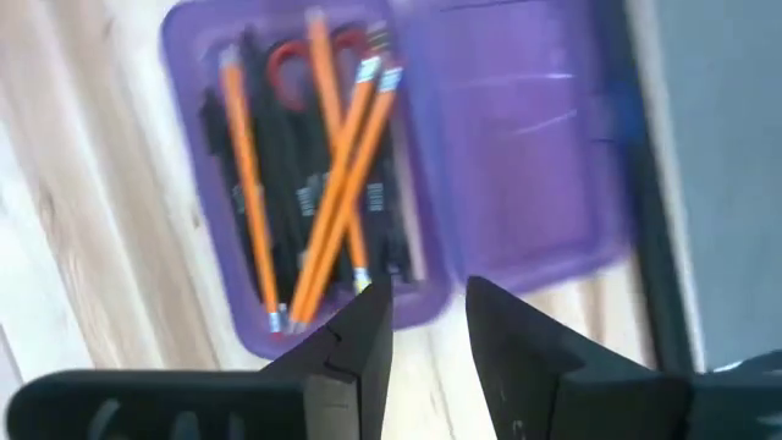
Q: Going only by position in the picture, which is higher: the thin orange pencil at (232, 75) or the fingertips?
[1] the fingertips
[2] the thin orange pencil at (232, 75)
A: [2]
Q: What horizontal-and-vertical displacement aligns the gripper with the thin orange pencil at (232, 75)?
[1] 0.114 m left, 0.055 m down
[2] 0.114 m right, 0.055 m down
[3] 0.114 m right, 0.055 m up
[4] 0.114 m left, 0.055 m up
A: [4]
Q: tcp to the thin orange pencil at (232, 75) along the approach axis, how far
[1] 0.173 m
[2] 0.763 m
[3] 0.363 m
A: [1]
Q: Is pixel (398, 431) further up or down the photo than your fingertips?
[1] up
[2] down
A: [2]
